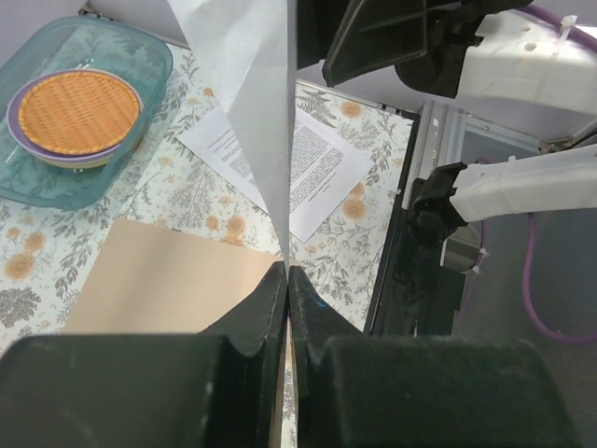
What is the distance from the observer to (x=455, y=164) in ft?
1.67

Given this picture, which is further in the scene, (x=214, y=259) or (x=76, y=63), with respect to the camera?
(x=76, y=63)

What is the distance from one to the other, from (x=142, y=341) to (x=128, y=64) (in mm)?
807

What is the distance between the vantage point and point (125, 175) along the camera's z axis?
617 mm

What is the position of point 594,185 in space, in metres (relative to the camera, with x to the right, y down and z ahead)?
(0.294, -0.041, 0.350)

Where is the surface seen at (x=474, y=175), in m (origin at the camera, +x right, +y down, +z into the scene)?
(0.235, -0.066, 0.466)

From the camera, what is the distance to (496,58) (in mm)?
307

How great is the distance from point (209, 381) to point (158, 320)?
1.798 ft

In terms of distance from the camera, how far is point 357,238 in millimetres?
611

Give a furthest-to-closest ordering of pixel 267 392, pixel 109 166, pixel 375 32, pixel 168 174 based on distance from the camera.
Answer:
pixel 168 174, pixel 109 166, pixel 375 32, pixel 267 392

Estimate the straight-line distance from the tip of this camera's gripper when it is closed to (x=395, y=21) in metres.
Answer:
0.18

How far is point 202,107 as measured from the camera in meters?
0.69

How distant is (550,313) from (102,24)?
0.95 m

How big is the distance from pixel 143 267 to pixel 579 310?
71.0 centimetres

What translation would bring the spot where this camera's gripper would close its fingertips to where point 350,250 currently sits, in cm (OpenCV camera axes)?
(9.8, 2.0, 45.2)

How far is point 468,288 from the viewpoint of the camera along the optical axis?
59.5cm

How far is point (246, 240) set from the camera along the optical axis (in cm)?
59.2

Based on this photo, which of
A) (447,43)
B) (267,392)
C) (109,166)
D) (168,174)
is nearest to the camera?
(267,392)

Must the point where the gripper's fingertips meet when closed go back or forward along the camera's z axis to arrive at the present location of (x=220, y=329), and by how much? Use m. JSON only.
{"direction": "back", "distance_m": 0.068}

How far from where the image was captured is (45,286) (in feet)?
1.76

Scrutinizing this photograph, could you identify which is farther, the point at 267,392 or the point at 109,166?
the point at 109,166

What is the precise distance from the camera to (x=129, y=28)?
2.221 feet

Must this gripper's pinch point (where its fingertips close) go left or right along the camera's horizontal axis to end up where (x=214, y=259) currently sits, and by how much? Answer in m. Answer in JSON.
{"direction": "left", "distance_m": 0.120}

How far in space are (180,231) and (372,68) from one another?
43.6 cm

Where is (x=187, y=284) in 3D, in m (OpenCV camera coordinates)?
(-0.157, 0.086, 0.556)

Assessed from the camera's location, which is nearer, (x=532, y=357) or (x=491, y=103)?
(x=532, y=357)

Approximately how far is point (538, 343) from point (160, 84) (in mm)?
742
